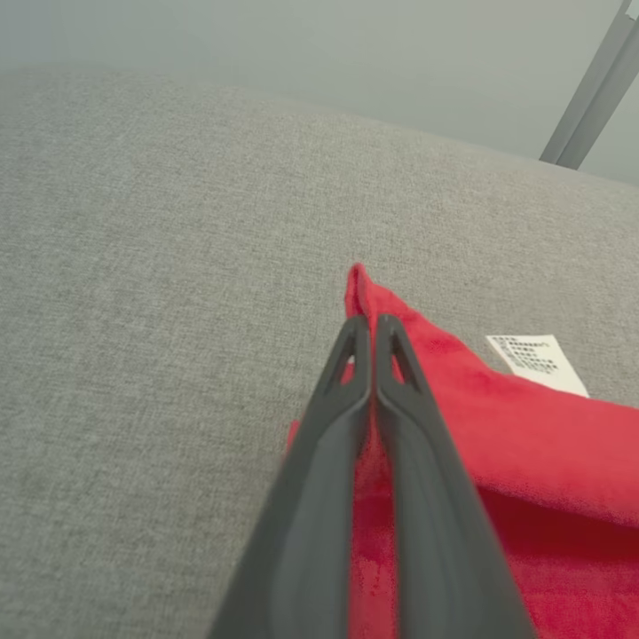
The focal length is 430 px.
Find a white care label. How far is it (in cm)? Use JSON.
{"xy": [536, 364], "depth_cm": 19.1}
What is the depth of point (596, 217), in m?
0.31
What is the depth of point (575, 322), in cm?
21.6
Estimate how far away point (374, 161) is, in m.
0.29
